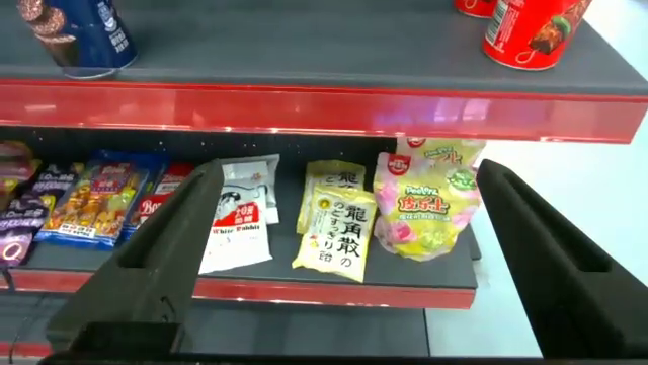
> Okay, how far behind point (590, 260) does point (335, 188) sit?
0.620m
> Okay, how far behind point (581, 309) does point (54, 18) sit?
0.167m
> Okay, how far behind point (540, 209) does point (199, 320) sit?
0.852m
> How far away does point (66, 200) sit from the point where this was shot?
0.685m
> distance from point (199, 320) to point (335, 188)?
0.594m
